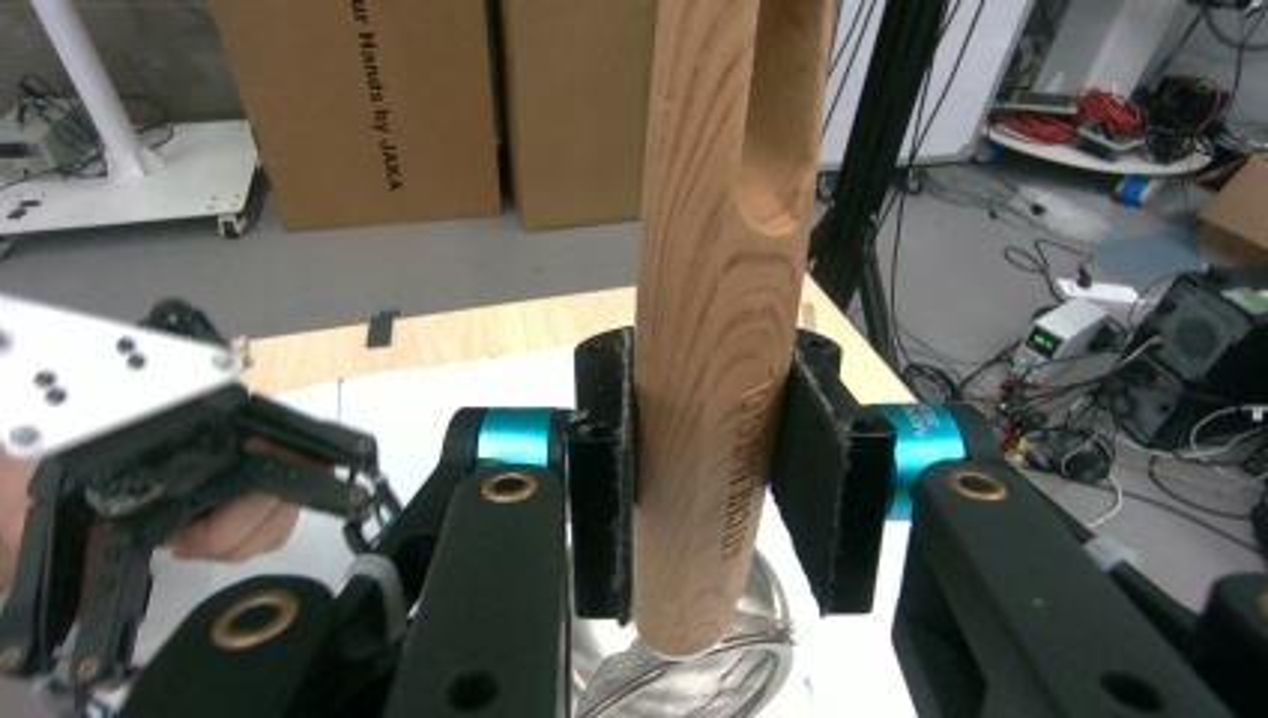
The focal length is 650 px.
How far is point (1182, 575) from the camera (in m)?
1.183
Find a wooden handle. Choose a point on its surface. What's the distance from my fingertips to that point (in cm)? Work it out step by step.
Where the fingertips would meet: pixel (684, 396), depth ≈ 11.2 cm
Wooden handle: pixel (692, 321), depth ≈ 8.5 cm
Ahead = object depth - fingertip depth = 8.5 - 11.2 = -2.7 cm
Right of the fingertips ≈ -0.1 cm
Down from the fingertips ≈ -1.1 cm
Total distance = √(ahead² + right² + down²) = √((-2.7)² + (-0.1)² + (-1.1)²) = 2.9 cm
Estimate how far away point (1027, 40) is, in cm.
248.0
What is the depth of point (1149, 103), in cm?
247.9
